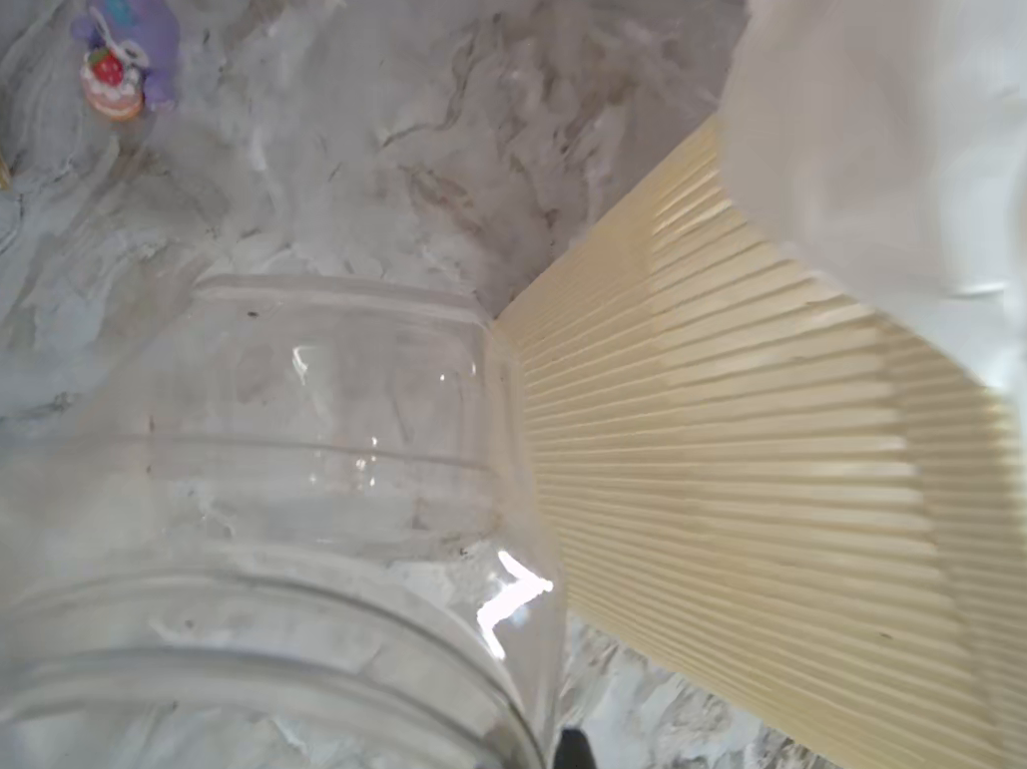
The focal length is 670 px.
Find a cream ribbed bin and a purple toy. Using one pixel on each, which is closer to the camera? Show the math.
Cream ribbed bin: pixel (778, 467), depth: about 17.3 cm
Purple toy: pixel (127, 26), depth: about 29.1 cm
Compare the depths: 17.3 < 29.1
Answer: cream ribbed bin
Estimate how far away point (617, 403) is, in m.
0.24
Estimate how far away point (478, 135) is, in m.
0.41
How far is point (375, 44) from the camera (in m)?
0.39
